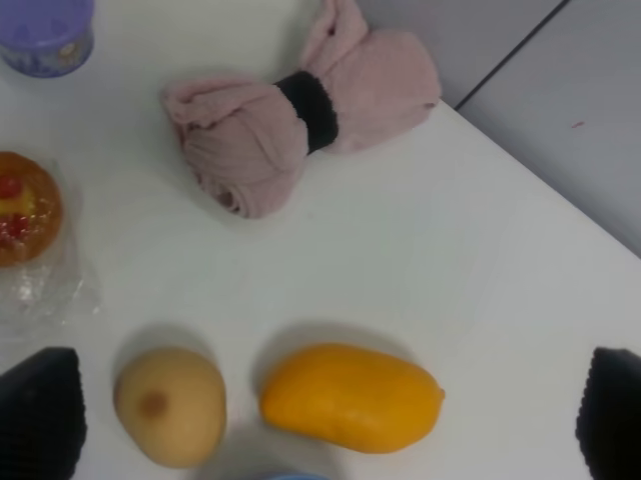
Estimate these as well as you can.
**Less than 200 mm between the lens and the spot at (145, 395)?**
No.

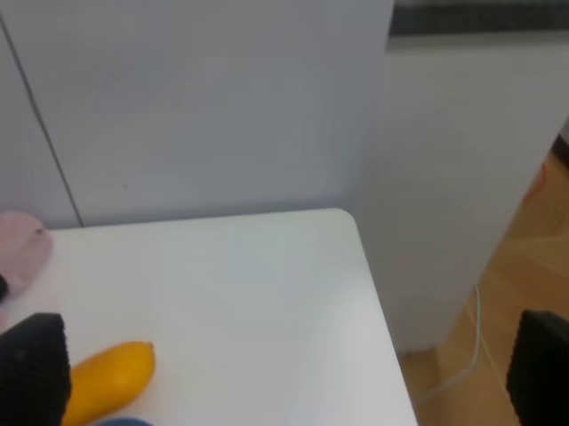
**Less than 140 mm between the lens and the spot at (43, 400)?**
Yes.

